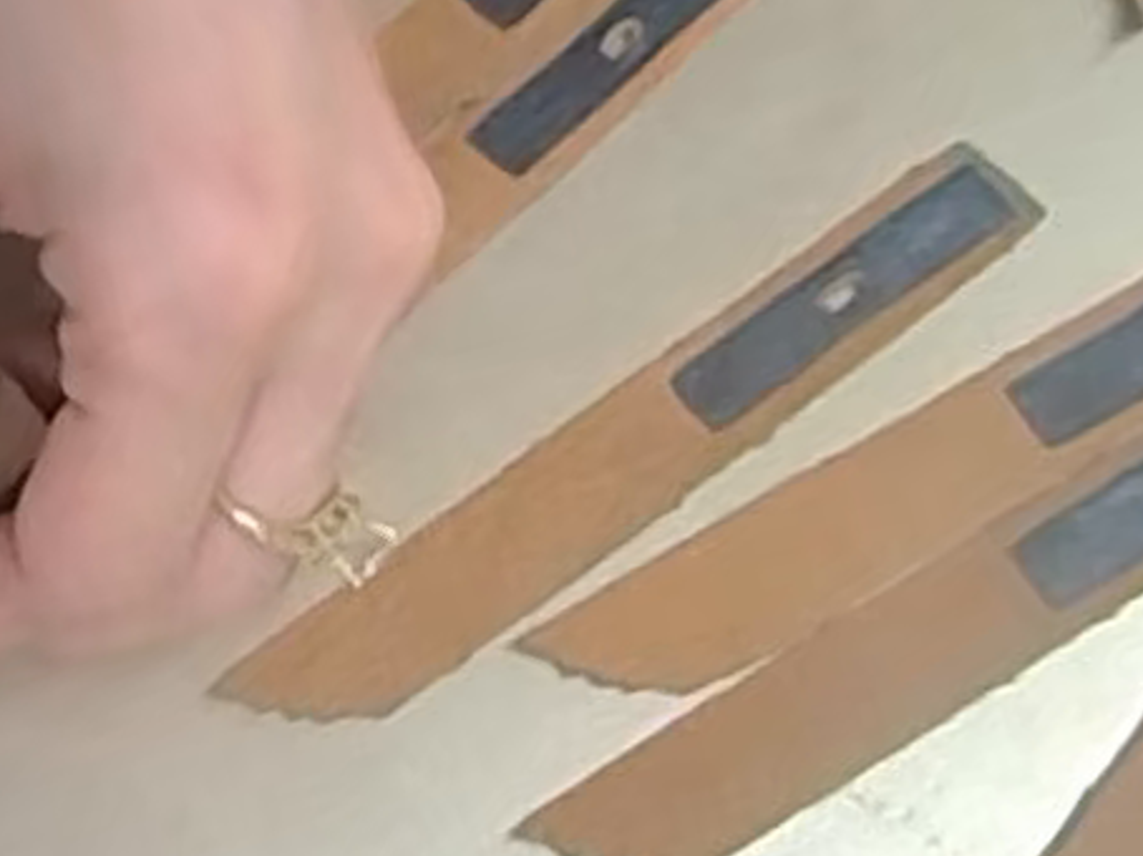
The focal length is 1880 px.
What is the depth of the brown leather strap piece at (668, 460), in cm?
24.7
